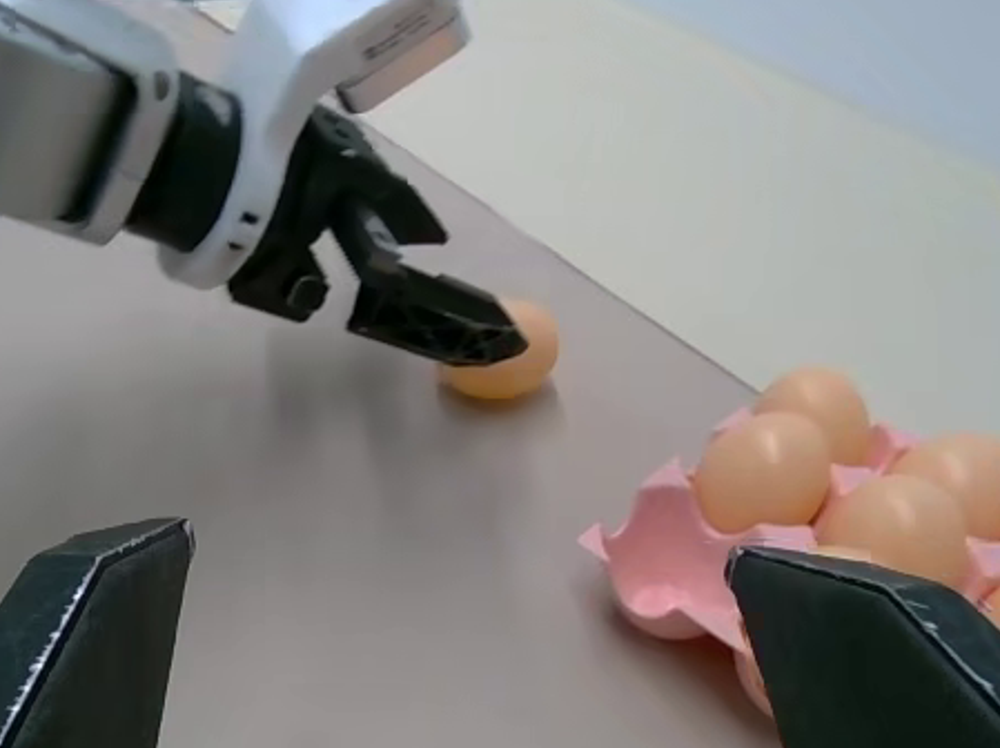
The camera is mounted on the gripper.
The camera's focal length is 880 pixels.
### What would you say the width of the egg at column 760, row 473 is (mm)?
about 42mm

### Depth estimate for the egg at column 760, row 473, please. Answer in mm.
about 276mm

